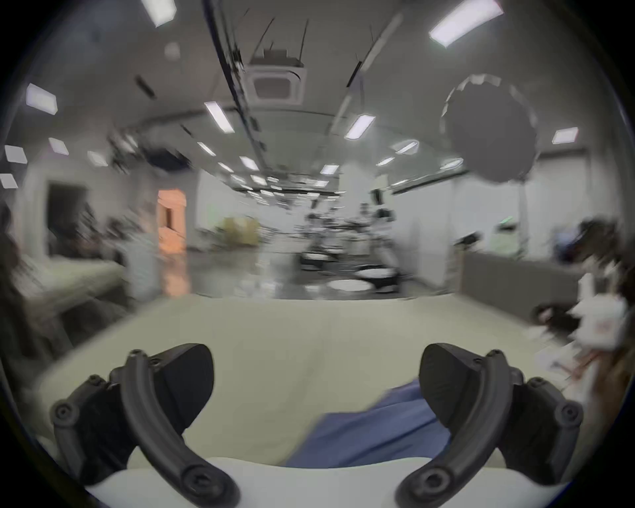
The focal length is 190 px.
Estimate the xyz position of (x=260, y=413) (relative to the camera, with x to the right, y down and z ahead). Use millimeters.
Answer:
(-133, 370, 320)

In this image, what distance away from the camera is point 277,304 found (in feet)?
3.488

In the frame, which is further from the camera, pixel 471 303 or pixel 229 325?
pixel 471 303

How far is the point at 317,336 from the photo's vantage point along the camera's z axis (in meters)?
0.709

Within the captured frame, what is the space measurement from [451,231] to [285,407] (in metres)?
3.140

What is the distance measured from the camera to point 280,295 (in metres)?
2.759

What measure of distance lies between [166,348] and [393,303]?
1184 millimetres

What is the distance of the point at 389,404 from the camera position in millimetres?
340

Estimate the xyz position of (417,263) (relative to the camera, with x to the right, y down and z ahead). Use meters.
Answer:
(2.037, 0.176, 3.500)

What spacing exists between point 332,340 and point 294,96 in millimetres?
3516

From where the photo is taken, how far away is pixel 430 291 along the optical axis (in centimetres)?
256.8

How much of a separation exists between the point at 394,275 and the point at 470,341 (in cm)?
199.4

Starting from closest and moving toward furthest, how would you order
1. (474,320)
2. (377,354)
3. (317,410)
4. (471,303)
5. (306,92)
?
1. (317,410)
2. (377,354)
3. (474,320)
4. (471,303)
5. (306,92)

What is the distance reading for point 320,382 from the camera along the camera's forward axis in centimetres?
44.5

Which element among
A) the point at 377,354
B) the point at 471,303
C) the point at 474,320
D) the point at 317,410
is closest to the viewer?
the point at 317,410

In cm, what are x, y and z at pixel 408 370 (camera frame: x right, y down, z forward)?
(27.8, 35.6, 46.3)

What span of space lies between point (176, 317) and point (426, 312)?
133.3 centimetres

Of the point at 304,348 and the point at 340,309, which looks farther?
the point at 340,309

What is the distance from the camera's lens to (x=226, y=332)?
0.693 m

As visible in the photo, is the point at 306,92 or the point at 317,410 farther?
the point at 306,92

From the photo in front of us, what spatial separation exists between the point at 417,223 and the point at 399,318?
3216 millimetres

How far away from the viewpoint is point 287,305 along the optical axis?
1.054 meters

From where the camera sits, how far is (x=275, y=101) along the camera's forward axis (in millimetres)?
2540
